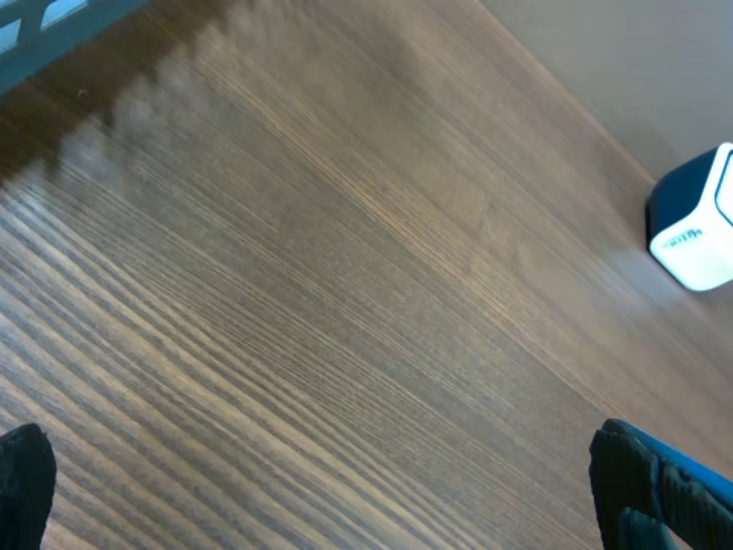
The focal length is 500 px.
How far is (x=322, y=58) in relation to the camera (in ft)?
1.099

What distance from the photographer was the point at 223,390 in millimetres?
200

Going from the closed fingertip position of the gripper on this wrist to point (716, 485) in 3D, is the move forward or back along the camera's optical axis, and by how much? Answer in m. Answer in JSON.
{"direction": "back", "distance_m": 0.024}

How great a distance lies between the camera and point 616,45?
1.773ft

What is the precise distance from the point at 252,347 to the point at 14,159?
123 mm

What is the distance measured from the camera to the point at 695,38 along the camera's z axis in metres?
0.516

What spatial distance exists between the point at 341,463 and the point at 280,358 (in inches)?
2.11

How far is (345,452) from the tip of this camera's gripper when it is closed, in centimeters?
13.5

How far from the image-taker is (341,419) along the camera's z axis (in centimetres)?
22.7

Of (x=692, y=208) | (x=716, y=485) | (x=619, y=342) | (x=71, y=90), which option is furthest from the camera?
(x=692, y=208)

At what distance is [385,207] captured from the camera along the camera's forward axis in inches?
12.11

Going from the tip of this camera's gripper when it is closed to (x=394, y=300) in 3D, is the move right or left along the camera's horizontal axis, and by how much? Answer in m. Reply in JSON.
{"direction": "right", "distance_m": 0.023}

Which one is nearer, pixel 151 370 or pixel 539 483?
pixel 151 370

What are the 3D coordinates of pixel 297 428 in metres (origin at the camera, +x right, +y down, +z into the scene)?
(-0.030, 0.066, 0.213)

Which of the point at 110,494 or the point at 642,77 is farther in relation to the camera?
the point at 642,77

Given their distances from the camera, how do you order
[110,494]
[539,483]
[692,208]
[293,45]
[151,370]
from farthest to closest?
[692,208], [293,45], [539,483], [151,370], [110,494]

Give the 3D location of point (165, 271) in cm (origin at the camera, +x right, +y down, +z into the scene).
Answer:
(-8.6, -0.2, 20.6)

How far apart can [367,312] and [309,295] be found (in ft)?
0.115

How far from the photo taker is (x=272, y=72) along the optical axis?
0.299 m

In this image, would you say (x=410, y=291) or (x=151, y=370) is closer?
(x=151, y=370)

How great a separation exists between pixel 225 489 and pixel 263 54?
0.247 metres

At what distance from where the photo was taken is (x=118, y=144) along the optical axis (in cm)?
21.7

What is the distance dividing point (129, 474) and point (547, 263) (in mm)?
325

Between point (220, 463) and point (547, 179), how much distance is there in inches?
14.81

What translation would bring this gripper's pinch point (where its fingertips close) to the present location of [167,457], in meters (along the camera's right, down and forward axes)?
(-0.066, 0.033, 0.083)

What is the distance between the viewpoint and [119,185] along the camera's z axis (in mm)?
210

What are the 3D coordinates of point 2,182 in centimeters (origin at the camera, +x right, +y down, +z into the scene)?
(-14.1, -3.6, 18.2)
